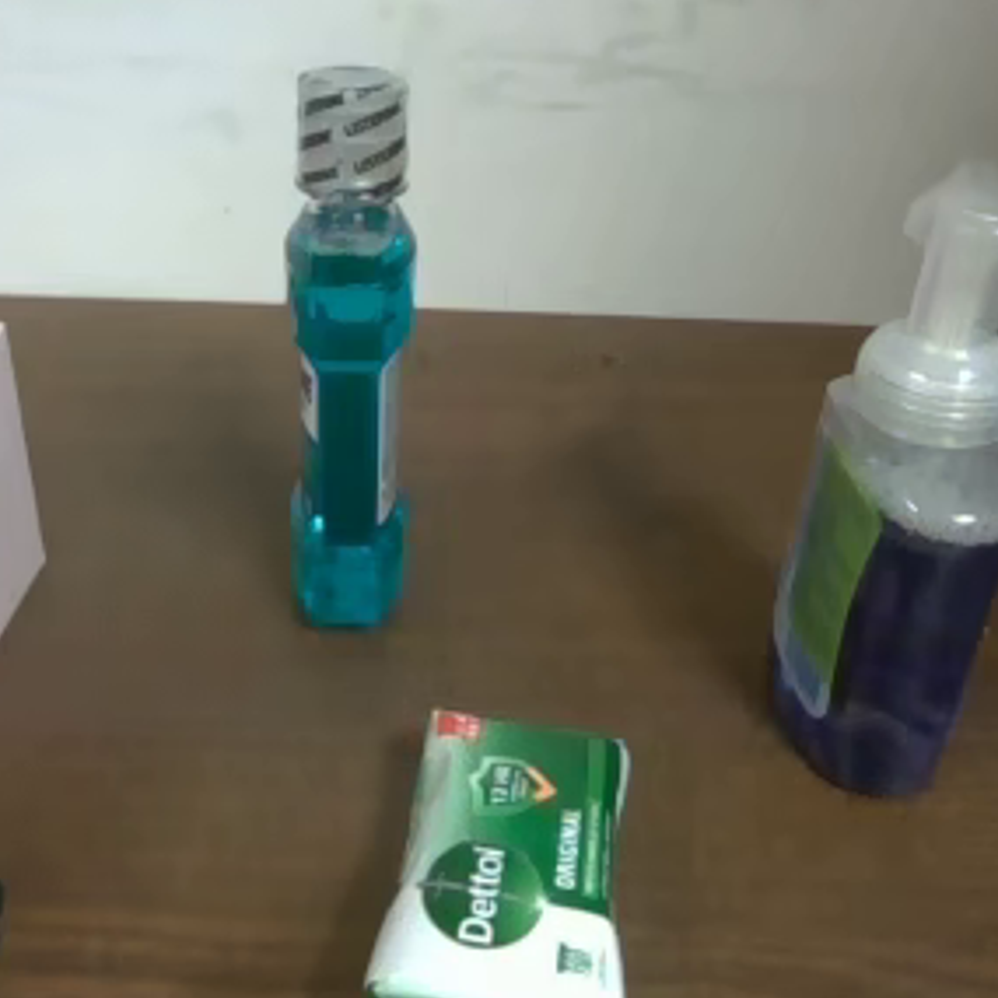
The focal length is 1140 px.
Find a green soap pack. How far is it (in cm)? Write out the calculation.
Pixel: (495, 971)
Endpoints: (402, 875), (609, 909)
Apparent size = sqrt((609 - 402)^2 + (909 - 875)^2) = 210 px
True size: about 4.8 cm
Depth = focal length * true size / apparent size = 1140 * 4.8 / 210 = 26.1 cm
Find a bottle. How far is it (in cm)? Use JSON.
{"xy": [915, 509], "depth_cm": 29.4}
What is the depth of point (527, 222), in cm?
61.1
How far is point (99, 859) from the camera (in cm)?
29.7
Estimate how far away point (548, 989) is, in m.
0.241
